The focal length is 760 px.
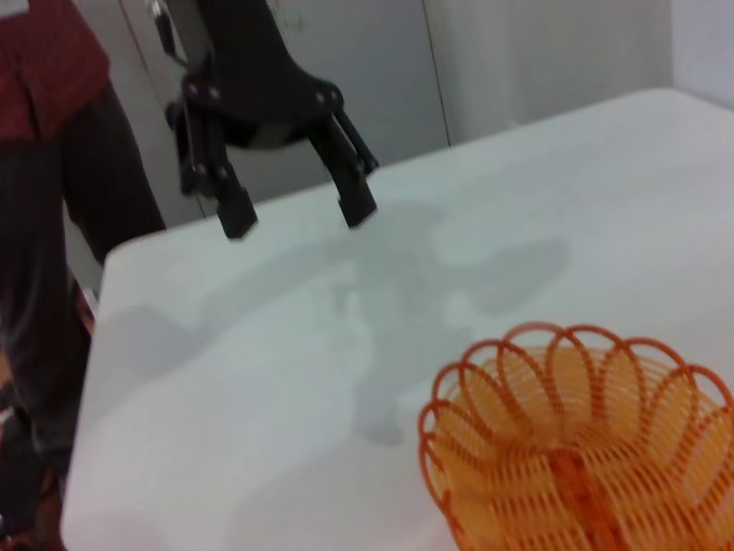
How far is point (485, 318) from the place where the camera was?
51.0 cm

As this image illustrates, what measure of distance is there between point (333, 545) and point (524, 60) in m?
1.190

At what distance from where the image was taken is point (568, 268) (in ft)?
1.783

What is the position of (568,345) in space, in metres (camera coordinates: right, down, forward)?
(0.102, 0.035, 0.384)

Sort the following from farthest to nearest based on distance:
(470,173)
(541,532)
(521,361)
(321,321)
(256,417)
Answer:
1. (470,173)
2. (321,321)
3. (256,417)
4. (521,361)
5. (541,532)

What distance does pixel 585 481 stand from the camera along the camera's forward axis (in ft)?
1.098

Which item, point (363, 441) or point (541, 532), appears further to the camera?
point (363, 441)

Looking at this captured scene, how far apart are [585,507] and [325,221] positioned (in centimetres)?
42.6

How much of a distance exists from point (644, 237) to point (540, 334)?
14.4 cm

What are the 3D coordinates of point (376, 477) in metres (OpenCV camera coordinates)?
(0.005, 0.107, 0.401)

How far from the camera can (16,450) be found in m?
1.683

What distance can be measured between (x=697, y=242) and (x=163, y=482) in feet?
1.287

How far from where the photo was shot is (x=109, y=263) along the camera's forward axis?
70.7 cm

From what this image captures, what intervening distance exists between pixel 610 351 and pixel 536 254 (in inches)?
8.32

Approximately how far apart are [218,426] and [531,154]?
1.398 ft

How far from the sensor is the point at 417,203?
693mm

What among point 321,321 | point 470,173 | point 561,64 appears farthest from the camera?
point 561,64

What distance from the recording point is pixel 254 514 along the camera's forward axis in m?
0.395

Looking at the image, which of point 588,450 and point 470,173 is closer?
point 588,450

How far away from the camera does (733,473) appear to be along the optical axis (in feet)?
0.979

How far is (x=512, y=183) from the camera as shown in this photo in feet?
2.256

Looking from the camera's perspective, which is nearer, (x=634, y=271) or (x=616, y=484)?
(x=616, y=484)

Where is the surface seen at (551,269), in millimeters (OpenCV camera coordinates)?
(134, -4, 548)
